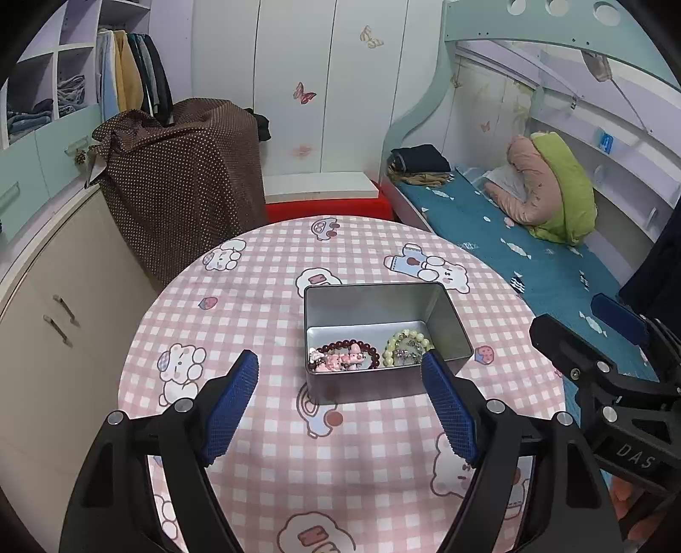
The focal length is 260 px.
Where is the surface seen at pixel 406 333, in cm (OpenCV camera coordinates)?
(7.4, 5.5, 29.2)

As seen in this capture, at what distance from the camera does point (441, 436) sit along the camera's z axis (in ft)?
0.700

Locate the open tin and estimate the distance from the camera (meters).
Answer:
[382, 339], 0.295 meters

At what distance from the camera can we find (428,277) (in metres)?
0.379

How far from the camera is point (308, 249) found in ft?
1.350

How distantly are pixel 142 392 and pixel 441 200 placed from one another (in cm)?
139.8

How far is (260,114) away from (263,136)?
194 millimetres

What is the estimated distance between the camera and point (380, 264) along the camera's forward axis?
1.293 ft

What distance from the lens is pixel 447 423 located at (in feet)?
0.276

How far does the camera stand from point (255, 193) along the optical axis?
105.6 cm

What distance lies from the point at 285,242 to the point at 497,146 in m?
1.926

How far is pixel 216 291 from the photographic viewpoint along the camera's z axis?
0.333 metres

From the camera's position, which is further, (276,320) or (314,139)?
(314,139)

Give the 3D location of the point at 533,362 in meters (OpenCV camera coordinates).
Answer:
(0.255, 0.102, 0.272)

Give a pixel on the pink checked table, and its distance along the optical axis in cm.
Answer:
(264,298), 33.2 cm

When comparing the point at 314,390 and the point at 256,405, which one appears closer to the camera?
the point at 314,390

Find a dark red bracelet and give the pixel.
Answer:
(345,355)

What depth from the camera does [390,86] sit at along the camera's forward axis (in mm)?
1195

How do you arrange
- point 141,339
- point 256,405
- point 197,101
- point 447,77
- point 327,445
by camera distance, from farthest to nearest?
1. point 447,77
2. point 197,101
3. point 141,339
4. point 256,405
5. point 327,445

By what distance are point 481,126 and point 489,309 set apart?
5.697 feet
